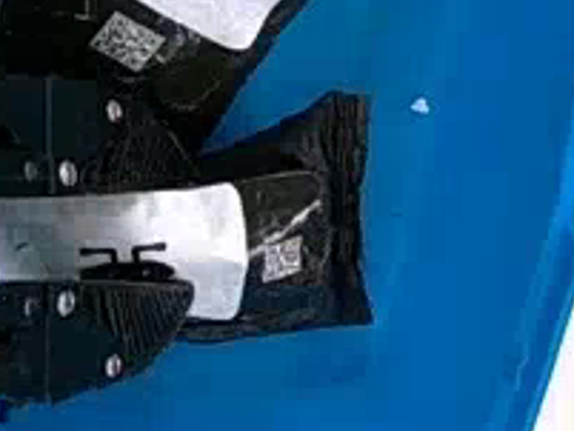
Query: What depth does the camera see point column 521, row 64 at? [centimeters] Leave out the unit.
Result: 21.1
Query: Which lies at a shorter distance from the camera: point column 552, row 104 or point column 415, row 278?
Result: point column 552, row 104
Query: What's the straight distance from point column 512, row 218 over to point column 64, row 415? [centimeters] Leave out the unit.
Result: 16.9
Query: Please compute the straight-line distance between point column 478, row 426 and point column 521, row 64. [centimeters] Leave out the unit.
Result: 13.5
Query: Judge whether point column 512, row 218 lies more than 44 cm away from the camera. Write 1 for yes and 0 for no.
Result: 0
